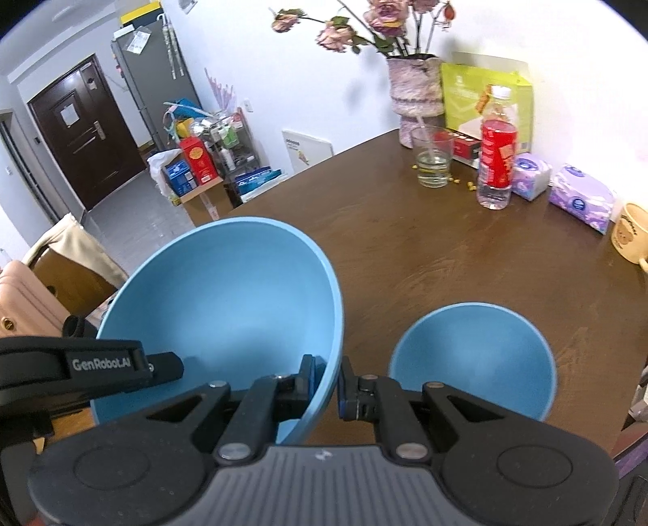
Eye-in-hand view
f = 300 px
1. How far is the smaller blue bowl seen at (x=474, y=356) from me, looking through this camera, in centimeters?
27.7
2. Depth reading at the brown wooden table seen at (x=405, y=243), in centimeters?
45.7
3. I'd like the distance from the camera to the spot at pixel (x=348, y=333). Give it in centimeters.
37.4
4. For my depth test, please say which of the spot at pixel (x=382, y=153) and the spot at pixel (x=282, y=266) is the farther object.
spot at pixel (x=382, y=153)
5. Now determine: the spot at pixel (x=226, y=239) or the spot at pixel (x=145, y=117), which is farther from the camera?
spot at pixel (x=145, y=117)
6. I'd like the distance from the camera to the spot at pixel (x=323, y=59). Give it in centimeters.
82.8
